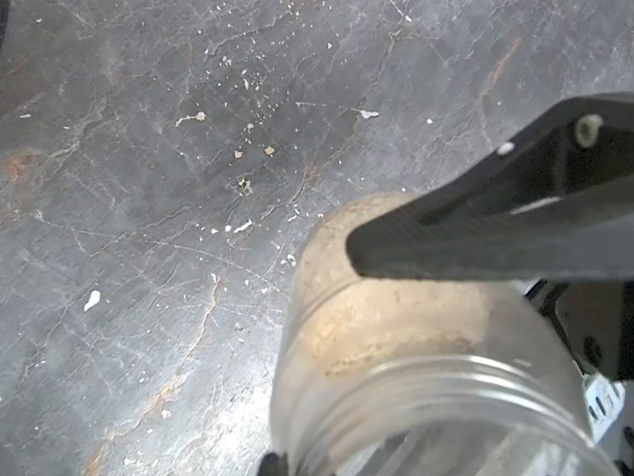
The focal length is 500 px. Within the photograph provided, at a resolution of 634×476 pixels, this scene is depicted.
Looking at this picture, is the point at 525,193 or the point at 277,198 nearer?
the point at 525,193

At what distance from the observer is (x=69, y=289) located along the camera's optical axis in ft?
0.92

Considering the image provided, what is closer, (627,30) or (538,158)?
(538,158)

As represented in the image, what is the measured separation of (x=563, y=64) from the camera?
1.500 ft

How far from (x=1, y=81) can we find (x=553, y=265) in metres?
0.29

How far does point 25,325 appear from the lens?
0.886 ft

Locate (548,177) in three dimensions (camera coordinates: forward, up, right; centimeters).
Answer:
(12.4, 1.4, 5.6)

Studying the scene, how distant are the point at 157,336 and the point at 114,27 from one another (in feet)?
0.58

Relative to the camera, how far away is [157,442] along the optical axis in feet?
0.98

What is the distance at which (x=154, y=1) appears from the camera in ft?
0.99

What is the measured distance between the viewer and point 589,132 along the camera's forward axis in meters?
0.12

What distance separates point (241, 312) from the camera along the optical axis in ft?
1.06

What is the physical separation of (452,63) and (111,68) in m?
0.26

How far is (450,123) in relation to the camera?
0.40 metres

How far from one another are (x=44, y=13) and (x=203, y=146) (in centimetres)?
11.7

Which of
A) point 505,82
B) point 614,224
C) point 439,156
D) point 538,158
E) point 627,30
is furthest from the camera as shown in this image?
point 627,30

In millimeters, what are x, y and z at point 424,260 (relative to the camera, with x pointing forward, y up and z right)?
(93, -4, 19)

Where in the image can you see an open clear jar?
[433,415]
